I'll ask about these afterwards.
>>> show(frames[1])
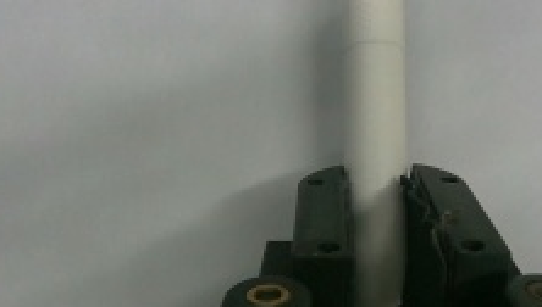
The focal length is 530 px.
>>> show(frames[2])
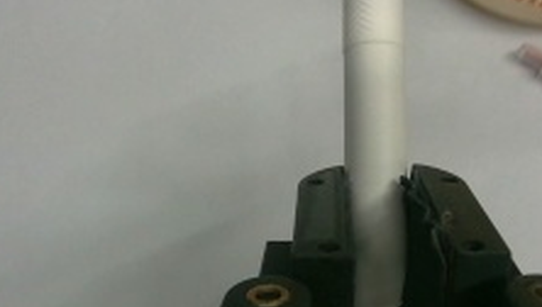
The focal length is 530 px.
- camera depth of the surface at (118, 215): 18.5 cm
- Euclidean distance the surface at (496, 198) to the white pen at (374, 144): 10.3 cm
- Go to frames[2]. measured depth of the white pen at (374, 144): 10.1 cm
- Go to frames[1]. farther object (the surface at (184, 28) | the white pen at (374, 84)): The surface at (184, 28)
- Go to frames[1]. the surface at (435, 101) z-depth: 12.3 cm
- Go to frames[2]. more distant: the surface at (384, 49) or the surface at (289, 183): The surface at (289, 183)
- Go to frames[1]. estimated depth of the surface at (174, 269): 12.2 cm
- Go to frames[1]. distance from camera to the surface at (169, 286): 12.1 cm
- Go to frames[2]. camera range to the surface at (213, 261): 17.6 cm
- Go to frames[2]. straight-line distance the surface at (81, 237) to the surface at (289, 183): 7.2 cm
